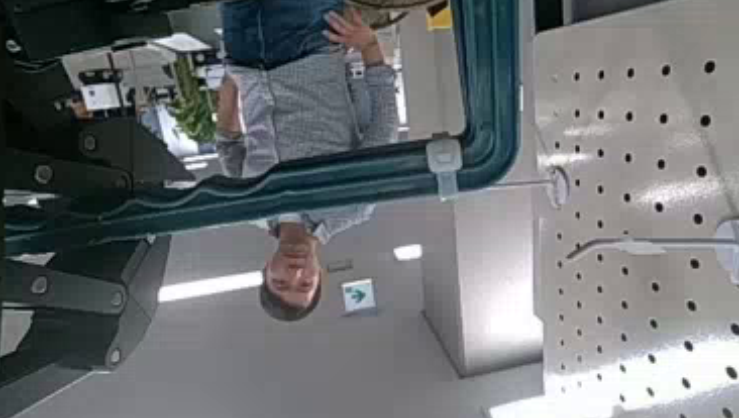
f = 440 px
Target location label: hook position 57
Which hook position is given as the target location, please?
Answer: Hook position 57.
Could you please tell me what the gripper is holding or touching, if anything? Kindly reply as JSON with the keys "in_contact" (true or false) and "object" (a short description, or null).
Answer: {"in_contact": true, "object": "dark green plastic frame or handle with a rounded corner"}
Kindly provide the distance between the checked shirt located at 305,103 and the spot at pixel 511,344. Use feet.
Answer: They're about 6.5 feet apart.
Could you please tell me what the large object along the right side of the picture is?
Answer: It is a white panel with rows of round holes, like a pegboard.
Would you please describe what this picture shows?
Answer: This is an upside-down view of an indoor space, with a person in a checked shirt standing behind a dark green bar, black mechanical parts on the left and a white perforated panel on the right.
